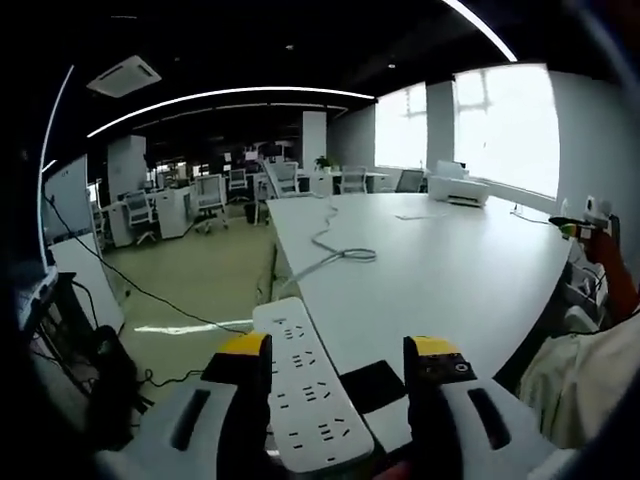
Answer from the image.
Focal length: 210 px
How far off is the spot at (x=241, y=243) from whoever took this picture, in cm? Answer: 258.5 cm
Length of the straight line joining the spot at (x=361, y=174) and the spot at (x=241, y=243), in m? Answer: 2.274 m
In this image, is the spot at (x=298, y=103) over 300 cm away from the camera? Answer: yep
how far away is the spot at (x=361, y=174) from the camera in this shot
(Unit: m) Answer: 3.520 m
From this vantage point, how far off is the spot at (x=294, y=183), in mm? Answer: 3137 mm
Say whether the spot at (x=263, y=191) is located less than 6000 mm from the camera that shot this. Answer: yep
